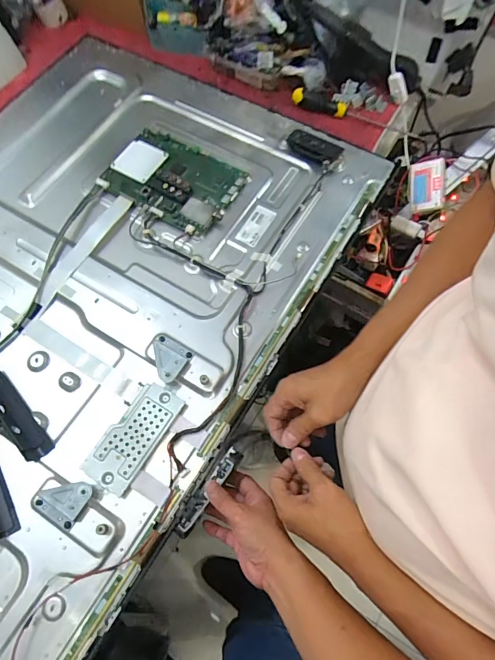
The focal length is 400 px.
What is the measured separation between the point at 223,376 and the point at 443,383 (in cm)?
32.3

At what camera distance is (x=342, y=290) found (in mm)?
804

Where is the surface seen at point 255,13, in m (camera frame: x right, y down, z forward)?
(0.012, -0.565, 0.750)

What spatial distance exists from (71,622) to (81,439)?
207 mm

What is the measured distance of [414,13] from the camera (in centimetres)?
67.7

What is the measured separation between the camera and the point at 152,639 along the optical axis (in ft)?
3.156

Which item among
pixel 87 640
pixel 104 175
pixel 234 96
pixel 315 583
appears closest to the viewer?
pixel 315 583

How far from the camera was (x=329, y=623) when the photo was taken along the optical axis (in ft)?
1.086

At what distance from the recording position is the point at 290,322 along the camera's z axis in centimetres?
59.4

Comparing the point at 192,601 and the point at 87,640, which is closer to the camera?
the point at 87,640

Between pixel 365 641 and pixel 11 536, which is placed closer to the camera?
pixel 365 641

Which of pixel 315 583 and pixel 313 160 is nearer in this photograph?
pixel 315 583

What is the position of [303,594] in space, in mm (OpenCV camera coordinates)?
(52, 246, 358)

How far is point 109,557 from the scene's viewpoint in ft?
1.502

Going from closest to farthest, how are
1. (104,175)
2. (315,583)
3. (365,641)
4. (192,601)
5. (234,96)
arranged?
(365,641) → (315,583) → (104,175) → (234,96) → (192,601)

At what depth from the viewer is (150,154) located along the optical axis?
0.702 m

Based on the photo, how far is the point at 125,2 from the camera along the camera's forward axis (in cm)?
91.3

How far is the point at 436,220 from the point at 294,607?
0.735 m

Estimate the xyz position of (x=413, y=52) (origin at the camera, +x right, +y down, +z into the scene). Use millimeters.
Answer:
(285, -475, 726)

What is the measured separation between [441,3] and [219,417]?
0.727m

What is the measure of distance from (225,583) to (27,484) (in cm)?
85.0

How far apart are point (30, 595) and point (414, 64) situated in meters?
0.995

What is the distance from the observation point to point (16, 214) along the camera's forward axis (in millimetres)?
667
